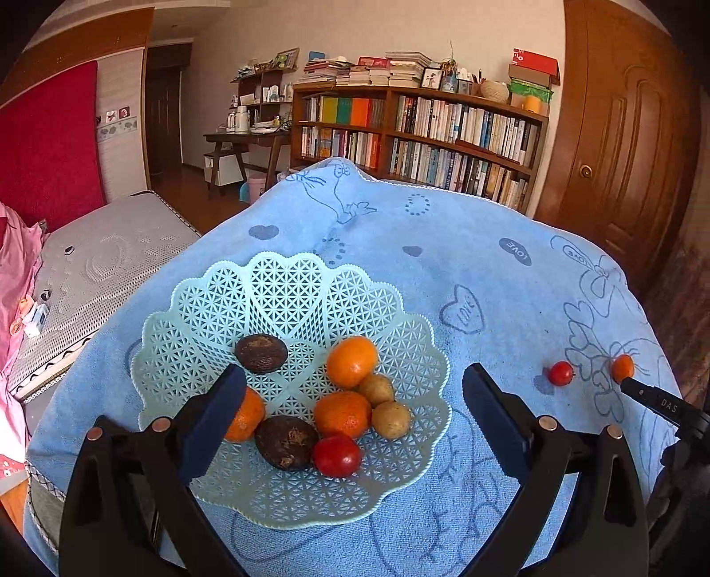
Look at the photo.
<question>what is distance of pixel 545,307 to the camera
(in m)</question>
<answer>0.312 m</answer>
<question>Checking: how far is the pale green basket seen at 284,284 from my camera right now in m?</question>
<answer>0.247 m</answer>
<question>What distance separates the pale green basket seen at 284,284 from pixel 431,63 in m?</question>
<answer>1.478 m</answer>
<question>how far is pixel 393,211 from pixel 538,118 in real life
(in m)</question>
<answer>0.953 m</answer>
